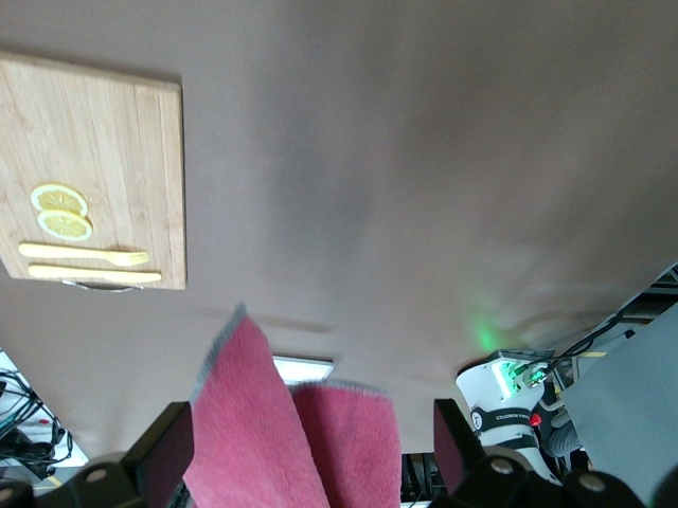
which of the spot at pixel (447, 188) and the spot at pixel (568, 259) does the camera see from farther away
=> The spot at pixel (568, 259).
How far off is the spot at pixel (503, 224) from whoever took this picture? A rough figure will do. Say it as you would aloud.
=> Sixty-one centimetres.
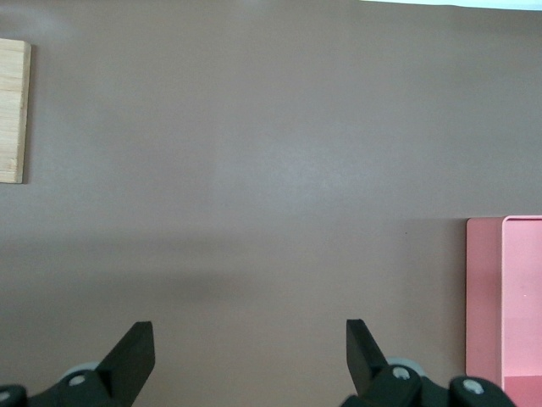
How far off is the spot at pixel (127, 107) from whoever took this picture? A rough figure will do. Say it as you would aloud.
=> Fifty-seven centimetres.
